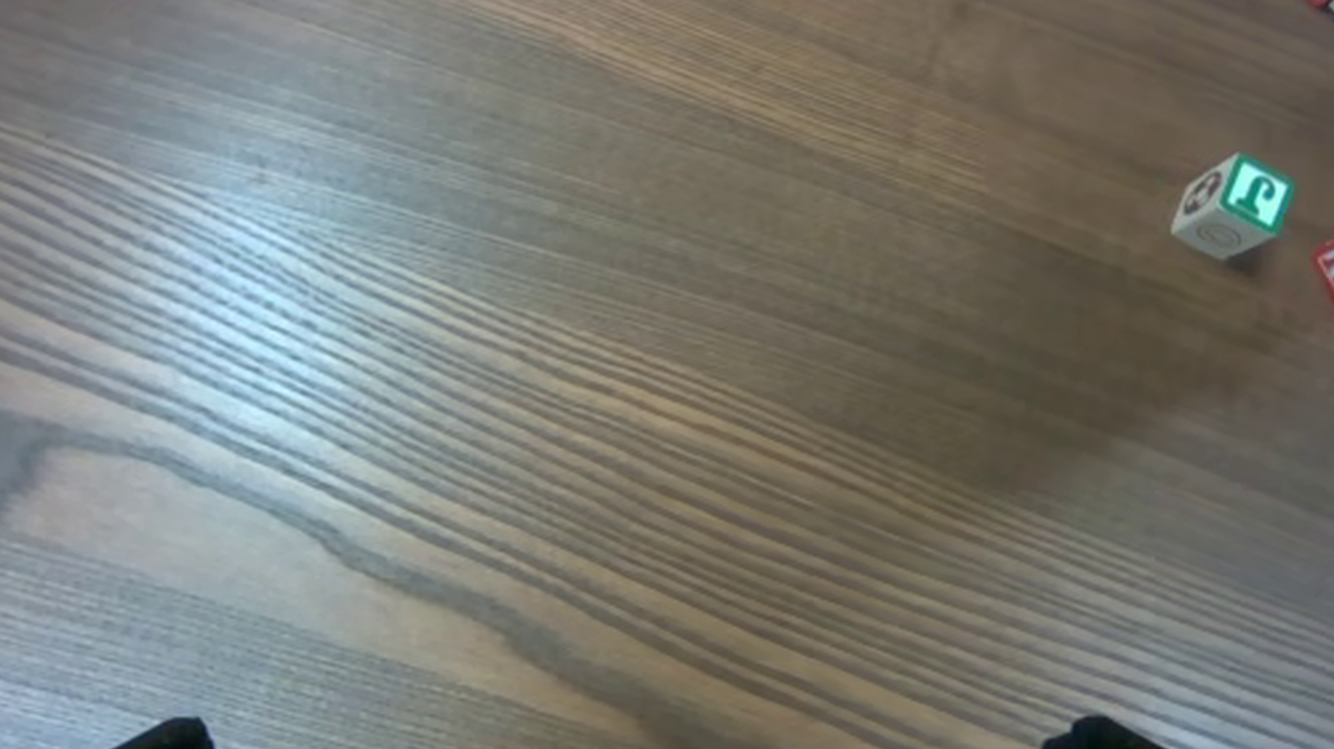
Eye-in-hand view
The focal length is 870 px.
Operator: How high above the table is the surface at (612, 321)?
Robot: 0.0cm
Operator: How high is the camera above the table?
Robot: 35.2cm
